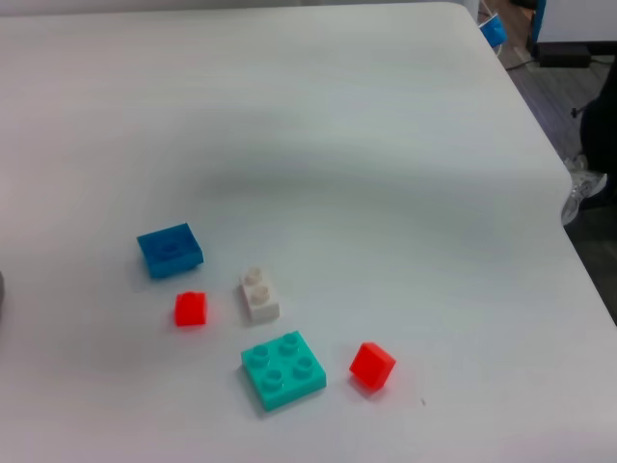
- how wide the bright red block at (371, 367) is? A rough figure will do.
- 2cm.
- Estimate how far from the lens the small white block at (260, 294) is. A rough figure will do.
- 32cm.
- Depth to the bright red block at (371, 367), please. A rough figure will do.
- 28cm.
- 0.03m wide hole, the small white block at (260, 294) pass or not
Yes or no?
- Yes.
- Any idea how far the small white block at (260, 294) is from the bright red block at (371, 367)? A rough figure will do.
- 7cm.
